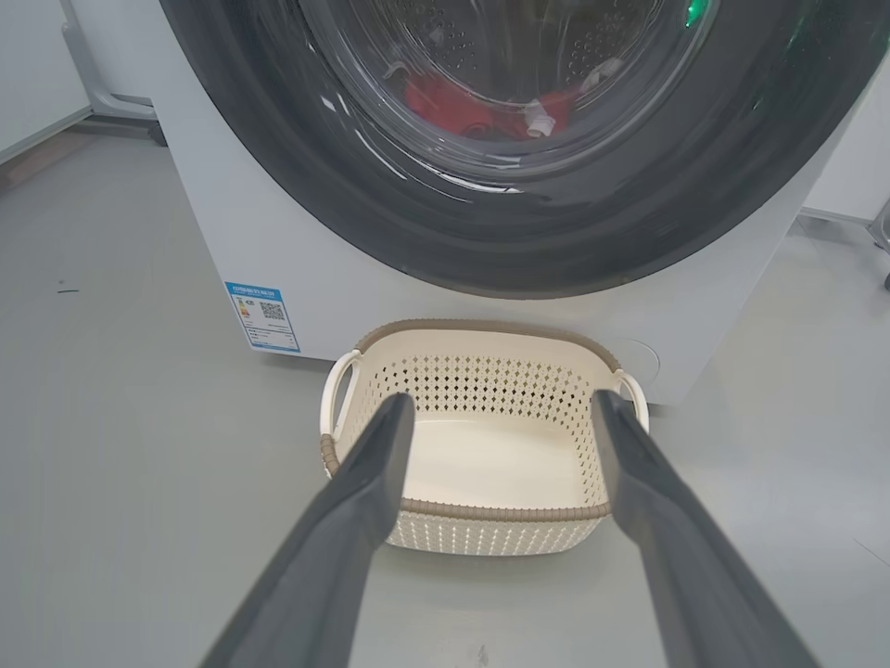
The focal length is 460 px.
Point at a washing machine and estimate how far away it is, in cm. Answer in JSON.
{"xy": [522, 160], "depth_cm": 38.6}
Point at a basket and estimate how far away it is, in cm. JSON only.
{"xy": [506, 493], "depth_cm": 51.4}
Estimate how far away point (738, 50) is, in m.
0.286
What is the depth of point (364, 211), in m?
0.384
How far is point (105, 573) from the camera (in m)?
0.409
